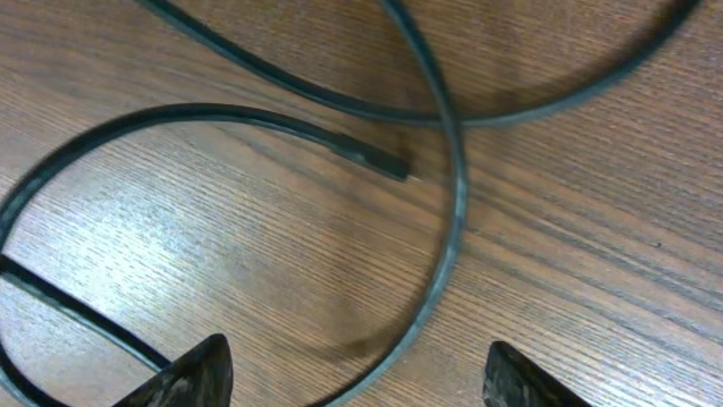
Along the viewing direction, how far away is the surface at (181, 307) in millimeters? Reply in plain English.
It's roughly 209 millimetres from the lens.
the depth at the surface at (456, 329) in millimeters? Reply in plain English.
Around 170 millimetres.
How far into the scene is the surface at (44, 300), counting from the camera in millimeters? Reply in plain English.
About 236 millimetres from the camera.
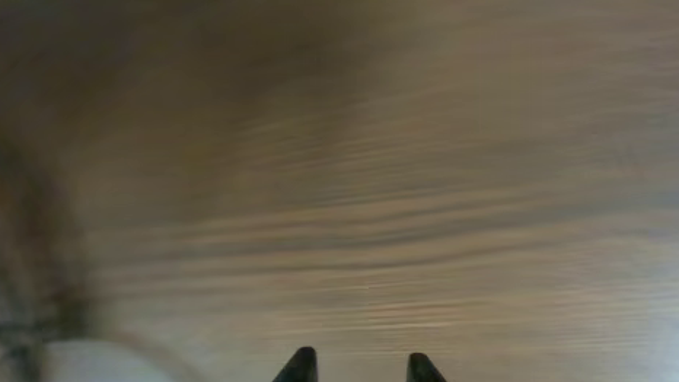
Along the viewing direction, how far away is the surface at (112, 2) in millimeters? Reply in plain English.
It's roughly 250 millimetres from the lens.
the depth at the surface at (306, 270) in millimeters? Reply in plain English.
Around 221 millimetres.
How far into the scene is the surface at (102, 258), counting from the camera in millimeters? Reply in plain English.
About 270 millimetres from the camera.
